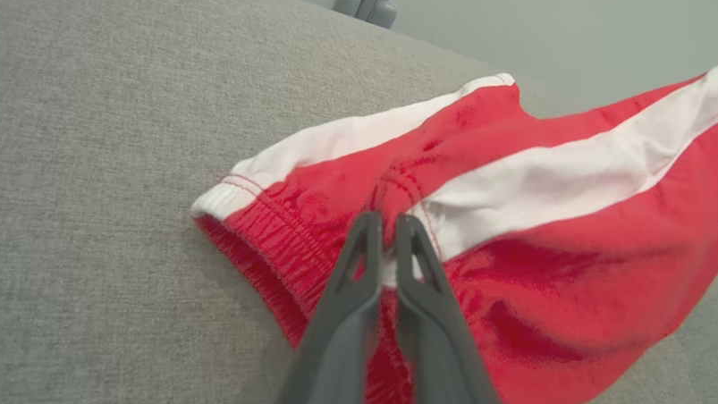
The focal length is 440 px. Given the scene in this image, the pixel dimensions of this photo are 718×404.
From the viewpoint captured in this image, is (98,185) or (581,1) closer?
(98,185)

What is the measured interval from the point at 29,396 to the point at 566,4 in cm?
93.0

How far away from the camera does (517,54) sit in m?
0.869

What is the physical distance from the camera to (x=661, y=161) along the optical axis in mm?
190

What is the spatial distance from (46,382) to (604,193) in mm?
203

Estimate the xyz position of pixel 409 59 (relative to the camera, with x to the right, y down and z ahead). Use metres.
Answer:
(0.041, -0.115, 0.352)

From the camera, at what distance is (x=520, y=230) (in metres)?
0.147

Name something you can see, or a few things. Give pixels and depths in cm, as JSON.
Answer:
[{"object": "garment", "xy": [561, 254], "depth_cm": 15.3}]

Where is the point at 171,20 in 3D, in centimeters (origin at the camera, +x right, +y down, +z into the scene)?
(-10.6, -10.4, 25.1)

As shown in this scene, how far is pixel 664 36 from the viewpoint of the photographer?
2.906ft

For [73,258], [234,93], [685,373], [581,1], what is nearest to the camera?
[73,258]

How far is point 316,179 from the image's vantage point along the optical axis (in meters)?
0.167

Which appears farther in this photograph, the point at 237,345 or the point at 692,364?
the point at 692,364

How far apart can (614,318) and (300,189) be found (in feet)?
0.418

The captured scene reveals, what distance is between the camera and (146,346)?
0.471ft

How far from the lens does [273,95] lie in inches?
9.60

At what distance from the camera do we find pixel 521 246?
14.9 cm

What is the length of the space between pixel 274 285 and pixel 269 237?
0.92 inches
